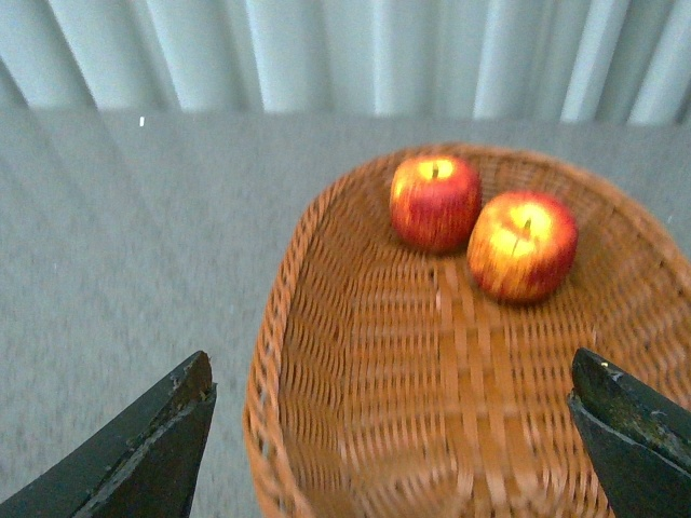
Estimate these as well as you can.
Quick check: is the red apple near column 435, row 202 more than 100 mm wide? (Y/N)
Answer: N
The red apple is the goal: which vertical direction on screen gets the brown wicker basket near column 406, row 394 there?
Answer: up
